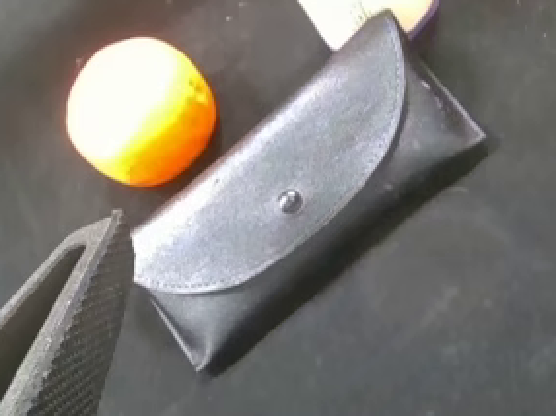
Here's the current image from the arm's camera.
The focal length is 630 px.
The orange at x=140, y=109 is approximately 7.5 centimeters in width.
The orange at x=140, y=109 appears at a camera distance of 30.5 centimeters.
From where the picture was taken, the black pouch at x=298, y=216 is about 26.3 centimeters away.
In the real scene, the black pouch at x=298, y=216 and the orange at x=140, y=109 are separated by 10.4 centimeters, point to point.
